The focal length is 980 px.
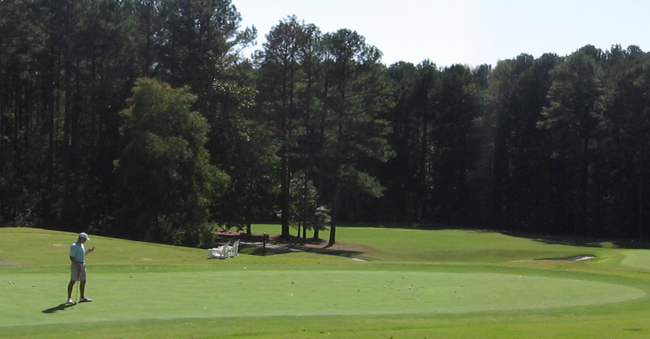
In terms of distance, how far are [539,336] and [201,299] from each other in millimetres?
9610

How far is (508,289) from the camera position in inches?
1193

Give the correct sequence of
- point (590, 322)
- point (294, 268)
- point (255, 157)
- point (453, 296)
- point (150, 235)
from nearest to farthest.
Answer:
point (590, 322) < point (453, 296) < point (294, 268) < point (150, 235) < point (255, 157)

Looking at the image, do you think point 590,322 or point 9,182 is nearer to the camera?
point 590,322

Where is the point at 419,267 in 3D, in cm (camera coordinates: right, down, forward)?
(365, 376, 3752)

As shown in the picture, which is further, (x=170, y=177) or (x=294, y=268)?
(x=170, y=177)

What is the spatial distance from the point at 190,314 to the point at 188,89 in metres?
52.6

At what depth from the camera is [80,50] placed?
81.5m

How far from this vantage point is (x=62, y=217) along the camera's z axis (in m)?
80.9

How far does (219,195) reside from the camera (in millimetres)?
72056

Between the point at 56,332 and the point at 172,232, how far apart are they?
4630 centimetres

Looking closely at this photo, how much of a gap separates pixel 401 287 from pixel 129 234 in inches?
1607

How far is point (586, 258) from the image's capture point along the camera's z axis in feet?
215

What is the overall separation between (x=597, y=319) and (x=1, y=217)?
63.6m

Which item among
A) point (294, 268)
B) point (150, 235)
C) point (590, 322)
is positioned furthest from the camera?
point (150, 235)

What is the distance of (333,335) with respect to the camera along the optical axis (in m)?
21.6

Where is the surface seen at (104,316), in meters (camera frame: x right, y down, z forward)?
(-5.05, 3.40, 23.06)

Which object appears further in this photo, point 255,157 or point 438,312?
point 255,157

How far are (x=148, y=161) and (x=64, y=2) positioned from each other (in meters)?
20.8

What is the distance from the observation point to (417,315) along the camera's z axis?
24.4 m

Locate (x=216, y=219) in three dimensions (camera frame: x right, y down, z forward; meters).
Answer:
(-8.53, 3.97, 78.44)

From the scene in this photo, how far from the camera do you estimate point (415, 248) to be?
74.8m

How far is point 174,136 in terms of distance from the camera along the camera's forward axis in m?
68.4
